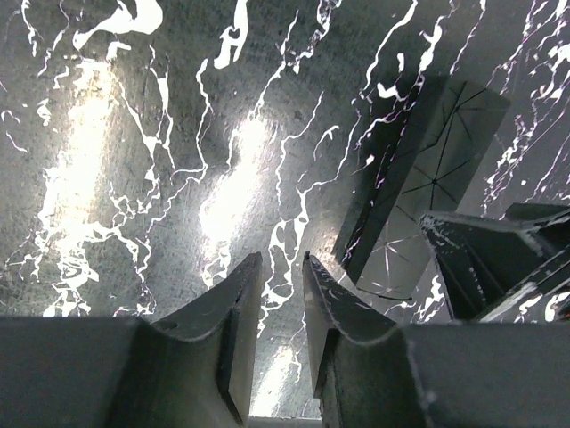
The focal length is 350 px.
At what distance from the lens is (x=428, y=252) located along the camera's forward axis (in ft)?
0.864

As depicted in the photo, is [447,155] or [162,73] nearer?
[162,73]

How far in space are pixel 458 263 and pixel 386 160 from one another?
0.314 feet

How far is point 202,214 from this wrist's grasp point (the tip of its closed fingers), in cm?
10.5

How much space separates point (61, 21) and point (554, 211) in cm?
31.4

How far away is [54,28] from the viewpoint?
0.582 feet

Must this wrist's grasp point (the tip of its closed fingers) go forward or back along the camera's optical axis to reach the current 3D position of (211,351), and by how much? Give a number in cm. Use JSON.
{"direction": "back", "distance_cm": 9.4}

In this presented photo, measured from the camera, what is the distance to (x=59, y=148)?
0.198 metres

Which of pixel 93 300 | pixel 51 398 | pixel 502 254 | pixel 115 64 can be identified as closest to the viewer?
pixel 51 398

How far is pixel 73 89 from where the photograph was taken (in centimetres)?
18.9

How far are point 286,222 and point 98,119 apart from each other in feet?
0.447

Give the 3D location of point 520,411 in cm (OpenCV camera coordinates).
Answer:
(2.0, 1.7, 2.9)

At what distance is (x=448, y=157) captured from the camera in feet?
0.760

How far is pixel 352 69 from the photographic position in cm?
22.6

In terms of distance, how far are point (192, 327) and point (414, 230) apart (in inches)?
8.37

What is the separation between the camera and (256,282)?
0.437 feet

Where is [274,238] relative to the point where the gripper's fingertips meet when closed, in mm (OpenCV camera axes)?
(-7, -4, 109)

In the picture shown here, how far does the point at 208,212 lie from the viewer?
237 millimetres

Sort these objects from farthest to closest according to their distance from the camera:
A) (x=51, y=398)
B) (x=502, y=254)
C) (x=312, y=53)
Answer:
(x=312, y=53) > (x=502, y=254) > (x=51, y=398)

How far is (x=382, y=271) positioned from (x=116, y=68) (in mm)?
218

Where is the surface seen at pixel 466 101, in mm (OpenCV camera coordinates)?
(115, -74, 220)

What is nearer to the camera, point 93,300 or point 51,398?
point 51,398

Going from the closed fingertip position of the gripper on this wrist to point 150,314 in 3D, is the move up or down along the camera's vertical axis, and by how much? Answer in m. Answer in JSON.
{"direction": "down", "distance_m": 0.052}

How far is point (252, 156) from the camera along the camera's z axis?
23.0 centimetres

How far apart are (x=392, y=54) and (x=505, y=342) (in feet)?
0.770

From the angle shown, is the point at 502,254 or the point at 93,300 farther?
the point at 93,300

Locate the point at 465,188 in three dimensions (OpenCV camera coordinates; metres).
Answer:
(0.127, -0.020, 0.245)
